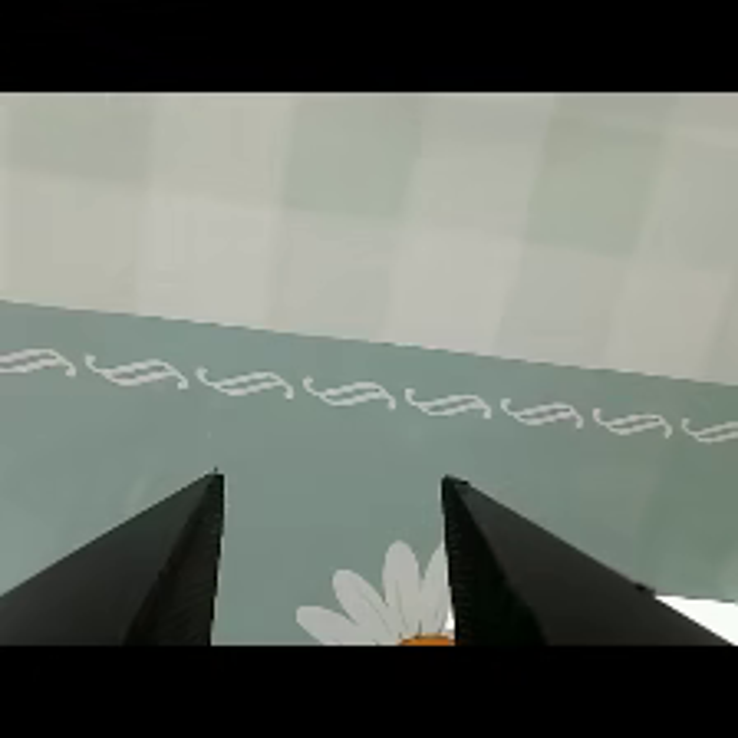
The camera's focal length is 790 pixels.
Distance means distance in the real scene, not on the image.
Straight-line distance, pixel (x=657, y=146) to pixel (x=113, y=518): 21.4 centimeters.
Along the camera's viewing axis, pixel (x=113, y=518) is 26.7 centimeters out.
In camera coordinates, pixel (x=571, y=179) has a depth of 24.9 centimeters.
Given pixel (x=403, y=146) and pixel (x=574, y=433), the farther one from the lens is pixel (x=574, y=433).
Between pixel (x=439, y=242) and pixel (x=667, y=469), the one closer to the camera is pixel (x=439, y=242).
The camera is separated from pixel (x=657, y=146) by 24.9 centimeters.
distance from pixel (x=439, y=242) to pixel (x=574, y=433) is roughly 8.7 centimeters
